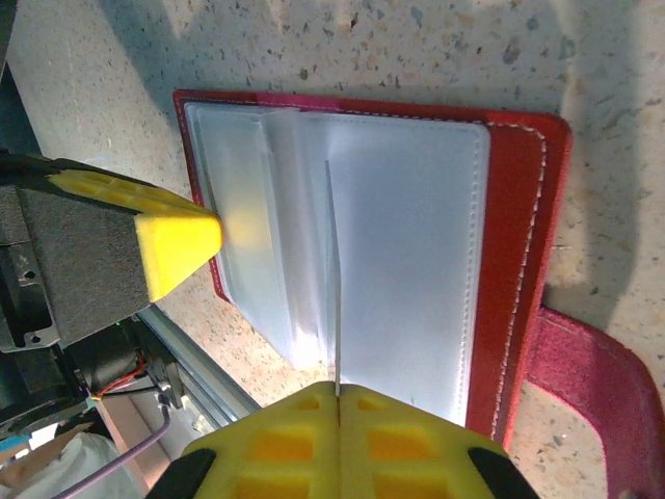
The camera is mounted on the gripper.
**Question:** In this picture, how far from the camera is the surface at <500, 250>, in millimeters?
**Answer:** 85 mm.

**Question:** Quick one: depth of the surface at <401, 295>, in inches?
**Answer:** 4.3 in.

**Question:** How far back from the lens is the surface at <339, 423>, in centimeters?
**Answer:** 7.1 cm.

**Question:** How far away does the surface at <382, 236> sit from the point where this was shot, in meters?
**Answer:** 0.107 m.

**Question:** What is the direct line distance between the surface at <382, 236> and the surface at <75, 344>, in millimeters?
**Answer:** 400 mm.

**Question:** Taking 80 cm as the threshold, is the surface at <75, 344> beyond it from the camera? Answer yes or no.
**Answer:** No.

